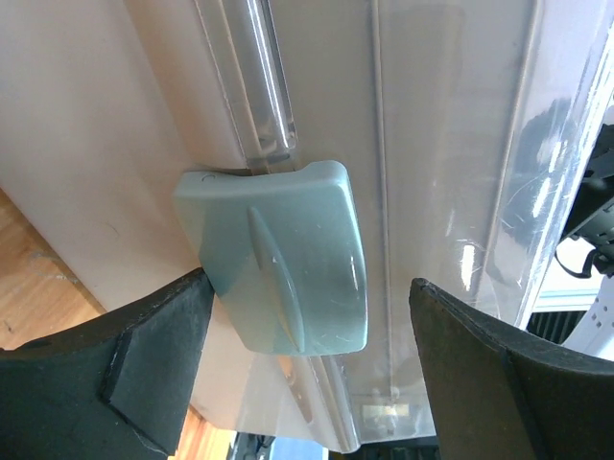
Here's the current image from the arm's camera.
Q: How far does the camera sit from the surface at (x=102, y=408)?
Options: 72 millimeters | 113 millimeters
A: 72 millimeters
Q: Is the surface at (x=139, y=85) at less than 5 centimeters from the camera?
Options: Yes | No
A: No
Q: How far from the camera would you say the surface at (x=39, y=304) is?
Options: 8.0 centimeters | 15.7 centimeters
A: 15.7 centimeters
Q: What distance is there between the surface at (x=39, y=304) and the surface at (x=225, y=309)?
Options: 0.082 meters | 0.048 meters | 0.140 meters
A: 0.082 meters
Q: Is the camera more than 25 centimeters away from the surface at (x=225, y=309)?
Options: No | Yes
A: No
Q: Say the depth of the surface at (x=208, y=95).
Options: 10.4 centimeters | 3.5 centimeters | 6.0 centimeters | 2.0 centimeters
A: 10.4 centimeters
